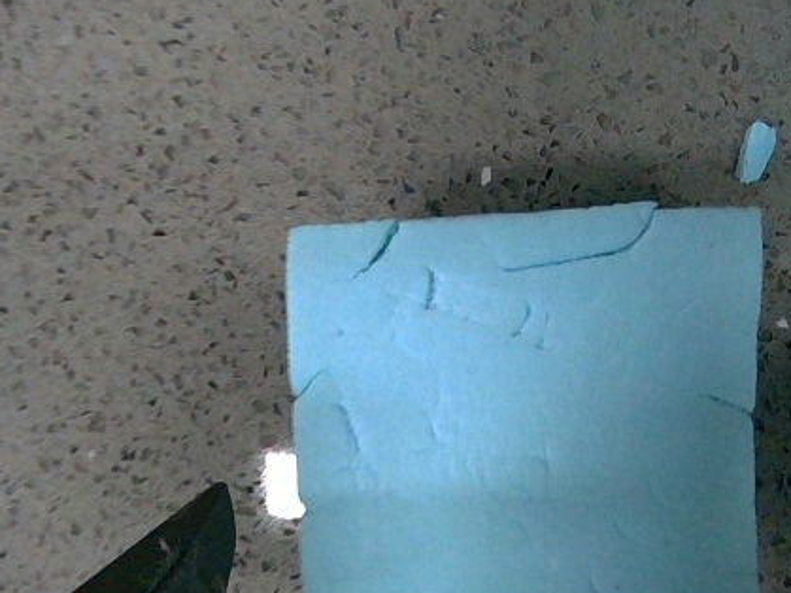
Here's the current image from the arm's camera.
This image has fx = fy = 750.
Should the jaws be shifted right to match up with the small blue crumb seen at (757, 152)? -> Yes
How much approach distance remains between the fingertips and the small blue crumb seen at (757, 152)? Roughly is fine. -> Roughly 6 cm
